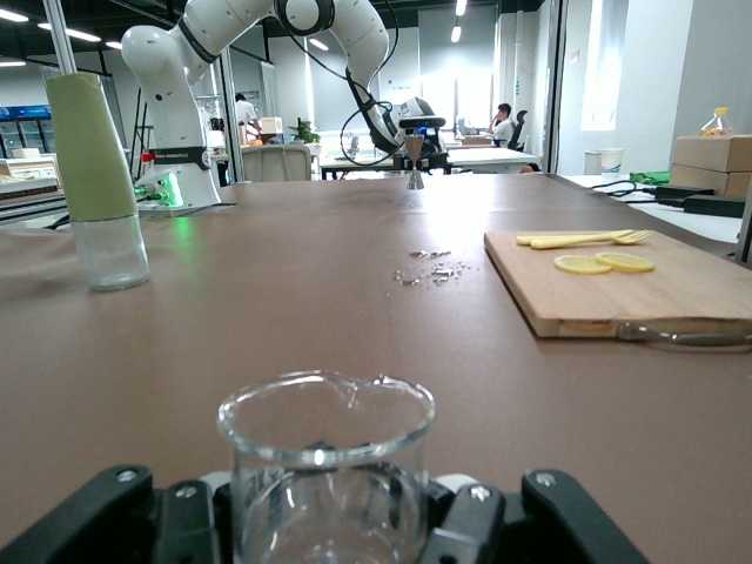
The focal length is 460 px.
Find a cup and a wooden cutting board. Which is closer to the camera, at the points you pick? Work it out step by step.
Cup: at (330, 481), depth ≈ 11.4 cm
Wooden cutting board: at (696, 290), depth ≈ 40.3 cm
Comparison: 11.4 < 40.3
Closer: cup
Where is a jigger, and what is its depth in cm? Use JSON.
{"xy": [414, 141], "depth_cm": 111.1}
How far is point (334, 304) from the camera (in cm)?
45.6
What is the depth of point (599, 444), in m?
0.241
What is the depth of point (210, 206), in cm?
116.6
